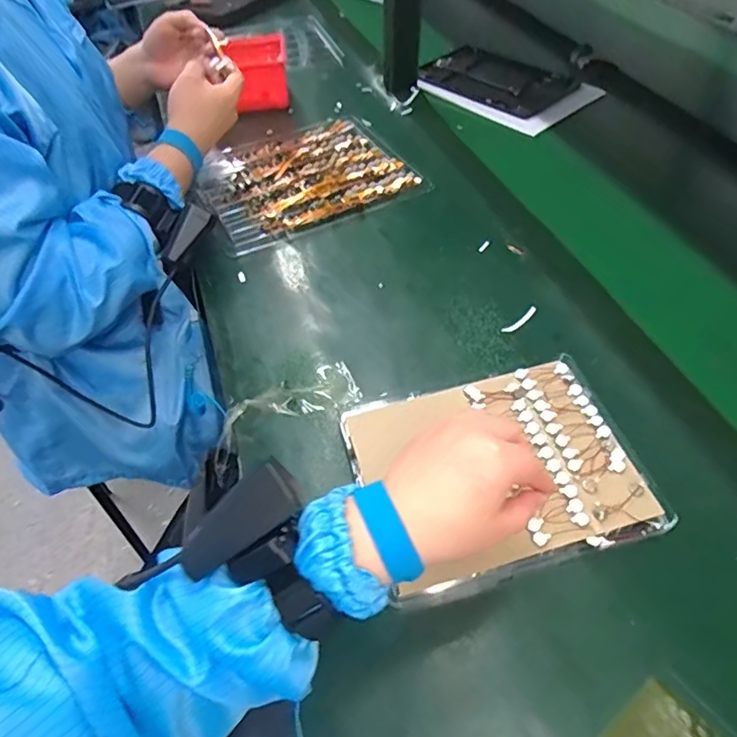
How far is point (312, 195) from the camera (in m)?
0.71
